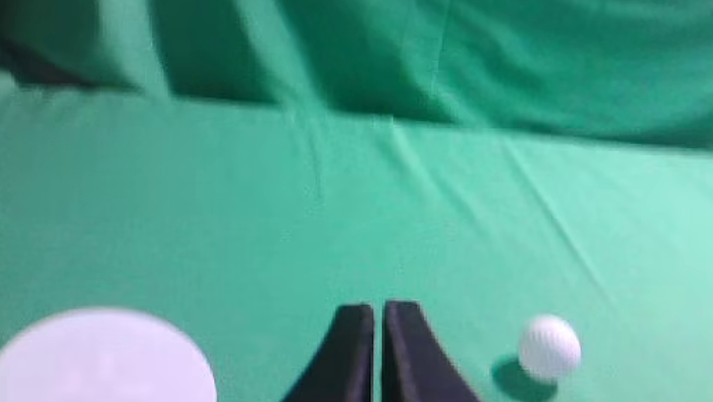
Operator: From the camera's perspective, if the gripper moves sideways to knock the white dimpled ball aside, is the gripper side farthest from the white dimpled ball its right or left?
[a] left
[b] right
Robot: a
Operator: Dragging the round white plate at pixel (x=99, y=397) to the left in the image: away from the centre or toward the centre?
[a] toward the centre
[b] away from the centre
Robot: b
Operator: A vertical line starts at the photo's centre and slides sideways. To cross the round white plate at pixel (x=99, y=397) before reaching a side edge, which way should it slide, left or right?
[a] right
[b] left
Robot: b
